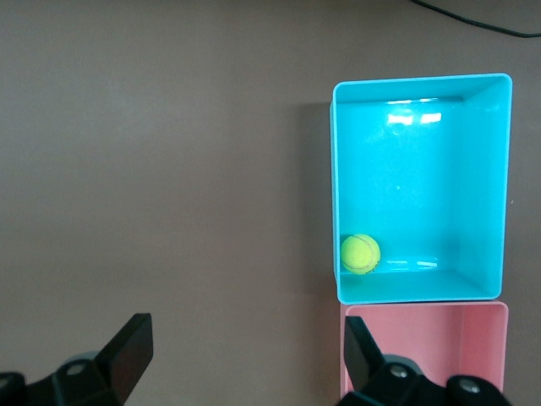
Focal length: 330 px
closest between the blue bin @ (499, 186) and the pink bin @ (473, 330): blue bin
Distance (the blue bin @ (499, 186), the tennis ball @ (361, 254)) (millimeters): 217
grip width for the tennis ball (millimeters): 61
